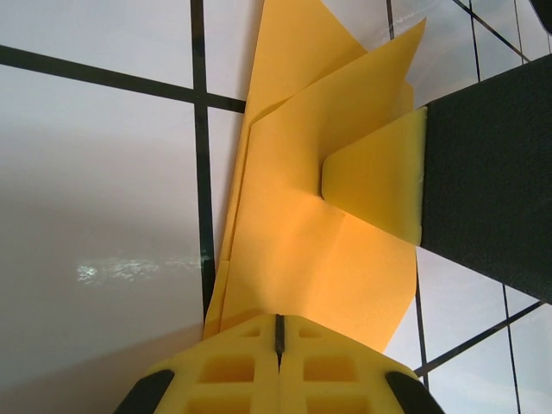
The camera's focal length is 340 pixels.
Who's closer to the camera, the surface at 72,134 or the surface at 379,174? surface at 72,134
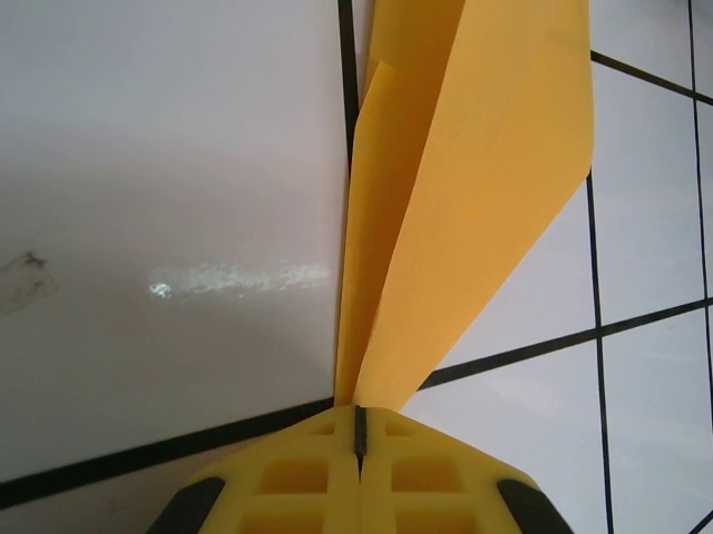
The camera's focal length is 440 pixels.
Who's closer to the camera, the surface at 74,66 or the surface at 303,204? surface at 74,66
